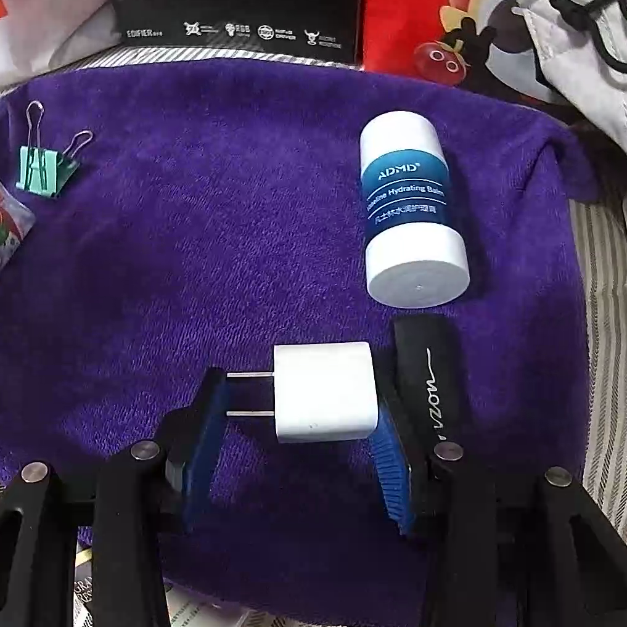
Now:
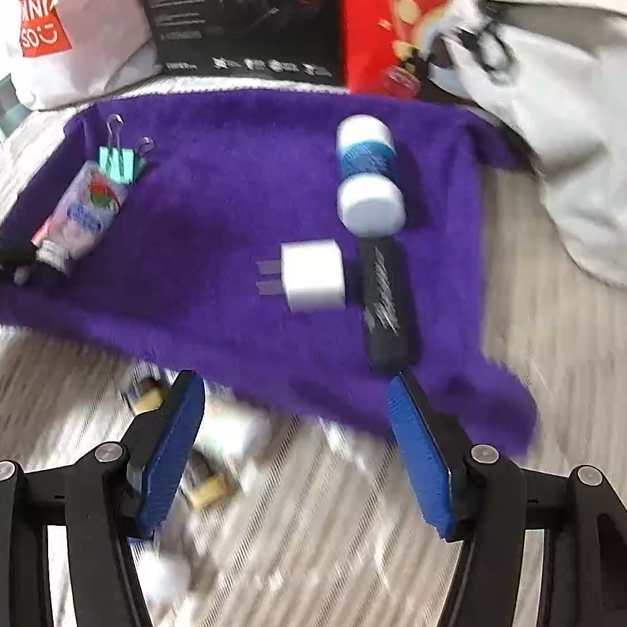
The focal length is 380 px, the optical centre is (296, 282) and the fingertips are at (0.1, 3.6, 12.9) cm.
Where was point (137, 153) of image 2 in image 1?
[66, 153]
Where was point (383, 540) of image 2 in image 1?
out of view
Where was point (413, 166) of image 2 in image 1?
[465, 187]
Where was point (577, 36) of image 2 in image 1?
out of view
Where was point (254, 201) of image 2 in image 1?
[225, 229]
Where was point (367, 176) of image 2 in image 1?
[417, 223]
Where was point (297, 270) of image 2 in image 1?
[297, 385]
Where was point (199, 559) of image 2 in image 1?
out of view
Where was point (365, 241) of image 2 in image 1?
[403, 319]
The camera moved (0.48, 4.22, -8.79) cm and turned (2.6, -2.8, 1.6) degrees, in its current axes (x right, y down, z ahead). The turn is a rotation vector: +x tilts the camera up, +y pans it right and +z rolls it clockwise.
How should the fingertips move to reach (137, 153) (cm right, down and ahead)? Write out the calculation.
Same point in image 1: (66, 153)
Lens distortion: too large to triangulate
Depth by eye ≈ 27.0 cm
Right of the camera ≈ -12.6 cm
Down from the camera ≈ -10.2 cm
Offset = (right, down, depth) - fingertips = (-12.6, -10.2, 27.0) - (0.1, 3.6, 12.9) = (-12.7, -13.8, 14.1) cm
Is that point where the fingertips would close? no
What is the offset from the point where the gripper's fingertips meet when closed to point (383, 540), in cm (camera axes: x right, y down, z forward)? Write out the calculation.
Same point in image 1: out of view, so can't triangulate
Depth by eye ≈ 14.2 cm
Right of the camera ≈ 4.0 cm
Down from the camera ≈ 11.9 cm
Offset = (right, down, depth) - fingertips = (4.0, 11.9, 14.2) - (0.1, 3.6, 12.9) = (3.9, 8.3, 1.3) cm
Is that point where the fingertips would close? no
